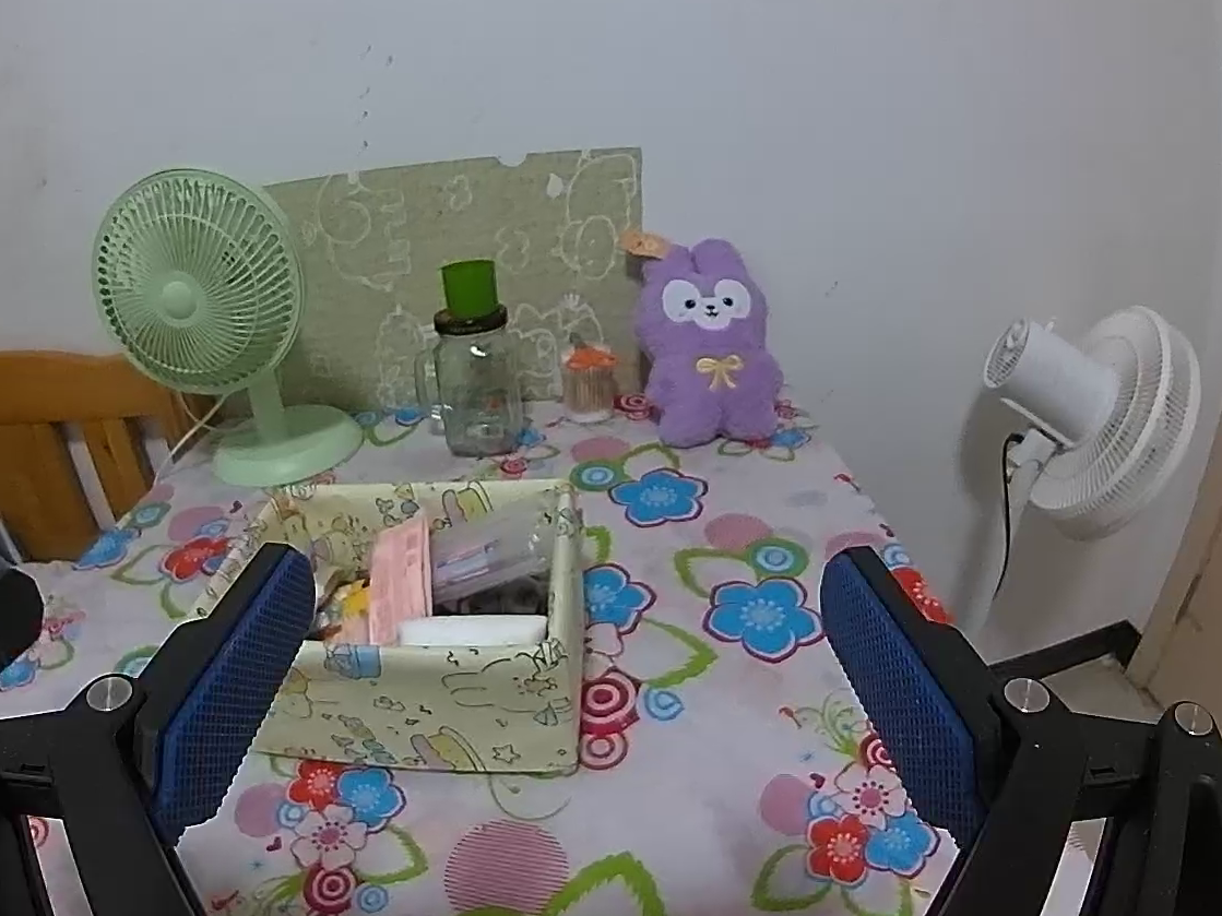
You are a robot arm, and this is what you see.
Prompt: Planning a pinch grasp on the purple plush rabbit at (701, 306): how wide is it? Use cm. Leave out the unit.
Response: 11.9

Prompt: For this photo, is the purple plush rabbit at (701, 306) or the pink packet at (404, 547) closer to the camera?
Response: pink packet

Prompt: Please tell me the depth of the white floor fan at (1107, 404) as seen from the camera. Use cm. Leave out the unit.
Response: 57.2

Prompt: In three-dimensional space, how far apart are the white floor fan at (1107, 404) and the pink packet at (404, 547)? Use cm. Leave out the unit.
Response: 72.8

